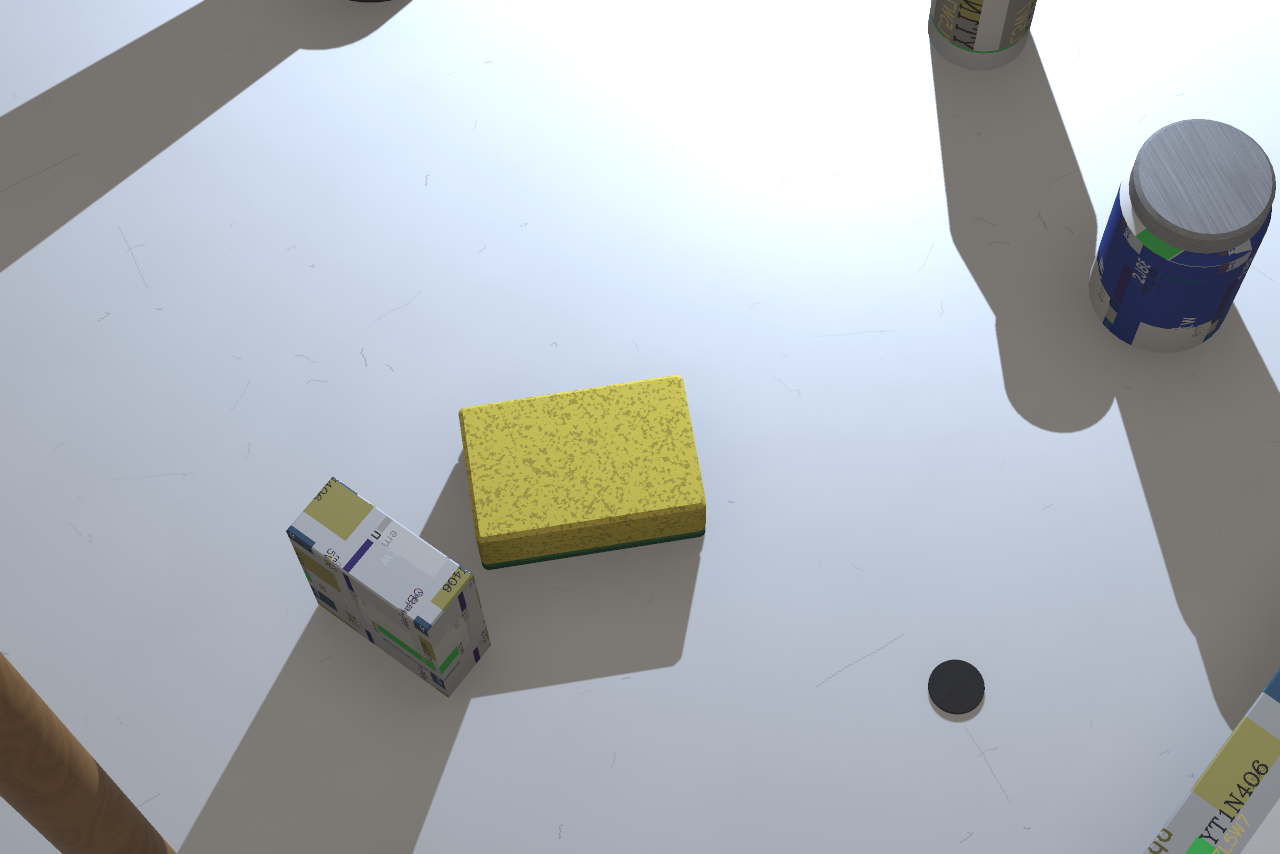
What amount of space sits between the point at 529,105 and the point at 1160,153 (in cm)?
31.4

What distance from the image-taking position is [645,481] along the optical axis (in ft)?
3.135

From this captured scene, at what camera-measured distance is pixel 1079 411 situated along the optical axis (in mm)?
1004

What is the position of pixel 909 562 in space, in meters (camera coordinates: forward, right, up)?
(0.975, 0.120, -0.060)

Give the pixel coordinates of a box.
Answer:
(391, 586)

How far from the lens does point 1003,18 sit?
104.4 centimetres

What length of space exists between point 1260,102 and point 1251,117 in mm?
10

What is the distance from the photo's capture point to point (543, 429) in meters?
0.967

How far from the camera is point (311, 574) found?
930 millimetres

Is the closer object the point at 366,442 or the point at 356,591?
the point at 356,591

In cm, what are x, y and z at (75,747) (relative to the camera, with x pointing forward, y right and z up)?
(55.6, -14.3, -8.1)

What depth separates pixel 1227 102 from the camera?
3.517 ft

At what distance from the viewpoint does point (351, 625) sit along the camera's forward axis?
96.2 centimetres

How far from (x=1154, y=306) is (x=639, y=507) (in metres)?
0.246

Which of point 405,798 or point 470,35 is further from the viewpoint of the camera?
point 470,35

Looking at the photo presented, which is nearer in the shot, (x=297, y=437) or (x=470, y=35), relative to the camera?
(x=297, y=437)

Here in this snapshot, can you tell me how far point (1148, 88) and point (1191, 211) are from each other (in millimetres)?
171

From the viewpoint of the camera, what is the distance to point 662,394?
973 mm

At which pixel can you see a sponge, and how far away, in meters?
[582,472], 0.958 meters
